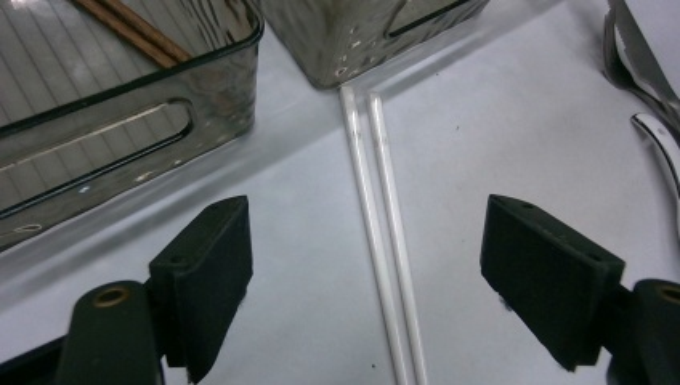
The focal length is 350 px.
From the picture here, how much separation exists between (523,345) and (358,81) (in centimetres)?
18.1

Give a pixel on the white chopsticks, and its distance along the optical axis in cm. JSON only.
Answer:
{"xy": [398, 233], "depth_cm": 19.4}

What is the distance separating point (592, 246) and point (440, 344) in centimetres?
13.2

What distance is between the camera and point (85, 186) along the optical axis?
0.458 ft

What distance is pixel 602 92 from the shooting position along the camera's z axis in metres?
0.260

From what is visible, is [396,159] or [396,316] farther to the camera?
[396,159]

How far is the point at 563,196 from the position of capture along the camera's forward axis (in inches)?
8.93

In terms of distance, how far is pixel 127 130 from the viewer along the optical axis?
17.2 centimetres

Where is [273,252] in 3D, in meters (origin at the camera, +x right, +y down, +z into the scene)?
(-0.033, 0.031, 0.176)

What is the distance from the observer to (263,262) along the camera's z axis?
0.174 meters

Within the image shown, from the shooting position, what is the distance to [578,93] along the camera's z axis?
0.254m

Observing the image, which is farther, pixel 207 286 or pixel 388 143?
pixel 388 143

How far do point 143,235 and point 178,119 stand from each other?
0.200 feet

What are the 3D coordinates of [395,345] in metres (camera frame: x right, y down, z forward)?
(0.029, 0.079, 0.178)

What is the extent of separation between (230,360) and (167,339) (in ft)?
0.346

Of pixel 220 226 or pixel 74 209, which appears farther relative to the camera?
pixel 74 209

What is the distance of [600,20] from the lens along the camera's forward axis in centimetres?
28.1

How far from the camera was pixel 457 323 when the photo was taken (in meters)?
0.189
